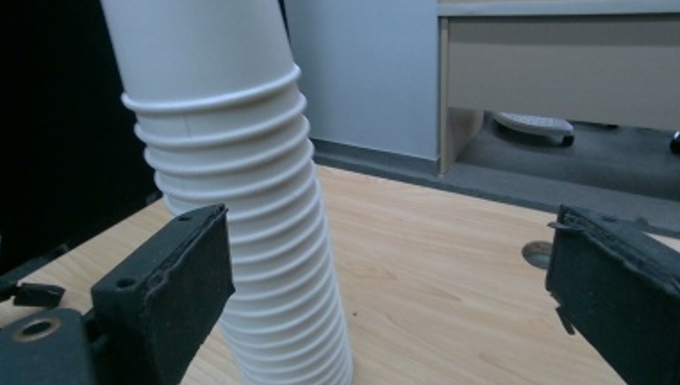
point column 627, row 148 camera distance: 170.0 cm
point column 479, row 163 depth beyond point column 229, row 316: 153.5 cm
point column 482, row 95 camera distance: 148.9 cm
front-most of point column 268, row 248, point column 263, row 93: point column 263, row 93
